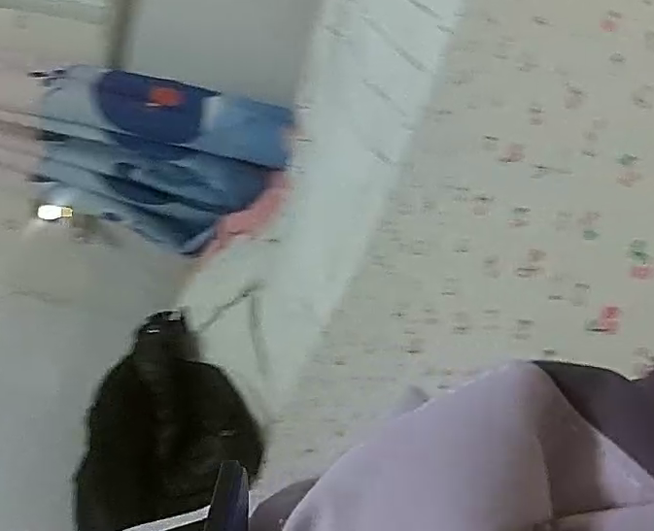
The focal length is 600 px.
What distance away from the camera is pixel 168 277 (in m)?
1.419

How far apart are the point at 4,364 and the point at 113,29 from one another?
2.848 ft

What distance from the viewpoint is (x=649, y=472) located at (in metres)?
0.071

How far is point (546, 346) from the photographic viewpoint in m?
0.288

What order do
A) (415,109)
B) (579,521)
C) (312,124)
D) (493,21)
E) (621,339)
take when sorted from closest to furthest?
(579,521)
(621,339)
(493,21)
(415,109)
(312,124)

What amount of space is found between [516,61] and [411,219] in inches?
7.56

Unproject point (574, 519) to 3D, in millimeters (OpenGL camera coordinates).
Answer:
(33, -33, -69)

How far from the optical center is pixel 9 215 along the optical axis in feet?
4.308

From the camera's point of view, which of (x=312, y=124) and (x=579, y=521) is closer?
(x=579, y=521)

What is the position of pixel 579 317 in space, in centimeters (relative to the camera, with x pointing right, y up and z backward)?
(12.1, -2.3, -26.6)

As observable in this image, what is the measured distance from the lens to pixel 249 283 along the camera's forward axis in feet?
3.366

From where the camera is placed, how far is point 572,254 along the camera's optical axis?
28.5 centimetres

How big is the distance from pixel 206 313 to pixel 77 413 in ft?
1.754

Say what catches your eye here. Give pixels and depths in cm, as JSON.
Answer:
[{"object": "black garment", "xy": [168, 436], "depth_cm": 91.6}]

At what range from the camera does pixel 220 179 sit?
42.42 inches

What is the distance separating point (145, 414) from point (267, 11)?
71.3cm

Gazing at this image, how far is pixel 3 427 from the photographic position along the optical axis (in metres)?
1.213

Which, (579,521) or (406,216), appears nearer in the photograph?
(579,521)
